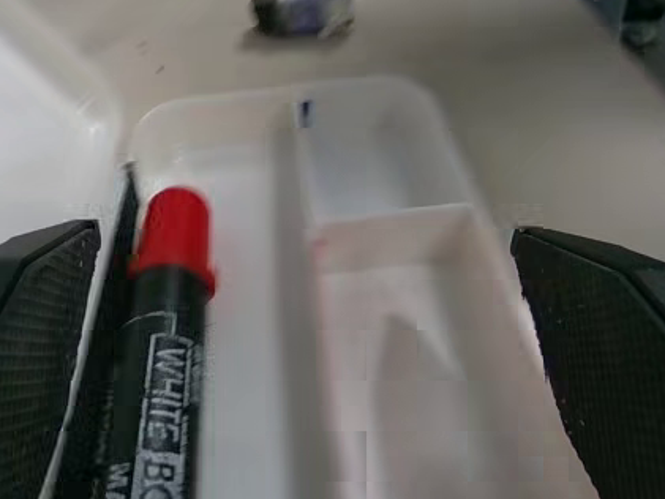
(1) need distance the surface at (626, 338) to the surface at (645, 300)
(Unit: metres) Tell me briefly.
Solution: Looks like 0.005 m.
(2) What is the true 3D distance from the surface at (394, 198) to the red cap near (172, 237), in metres? Answer in a sentence.
Solution: It comes to 0.067 m.
(3) Taking 0.3 m as the threshold, is the surface at (123, 348) beyond it from the camera?
Solution: No.
(4) Distance from camera to the red cap near (172, 237) minus distance to the surface at (626, 338): what is it, in metres? Tell me briefly.
Solution: 0.082 m behind.
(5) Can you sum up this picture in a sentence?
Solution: A black marker with a red cap lies in a white plastic tray with compartments, seen between two dark textured gripper fingers.
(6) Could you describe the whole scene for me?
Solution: A white plastic tray divided into compartments sits on a pale surface, with a red-capped black marker lying along its left side. Dark textured gripper fingers come in from the left and right edges, and a blurry small object rests on the surface beyond the tray. The image is rather soft and out of focus.
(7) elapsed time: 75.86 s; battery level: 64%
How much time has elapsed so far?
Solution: The elapsed time is 75.86 s.
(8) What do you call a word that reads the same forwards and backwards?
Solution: It is called a palindrome.
